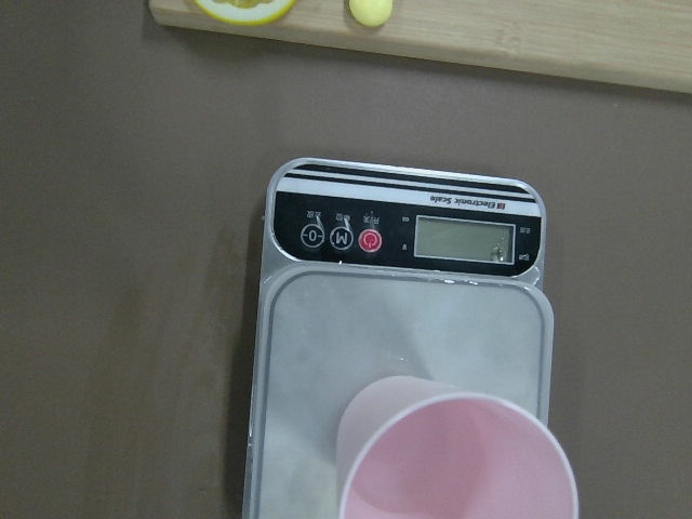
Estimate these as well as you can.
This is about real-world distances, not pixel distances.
The distance separating the spot at pixel (271, 94) and the spot at pixel (41, 132) is roughly 0.116 m.
The camera is separated from the spot at pixel (193, 76) by 0.262 m.
From where the picture was taken, the spot at pixel (41, 132) is about 0.249 m away.
The spot at pixel (193, 76) lies at a distance from the spot at pixel (291, 479) of about 0.206 m.
The distance from the camera to the spot at pixel (408, 60) comes out to 0.281 m.
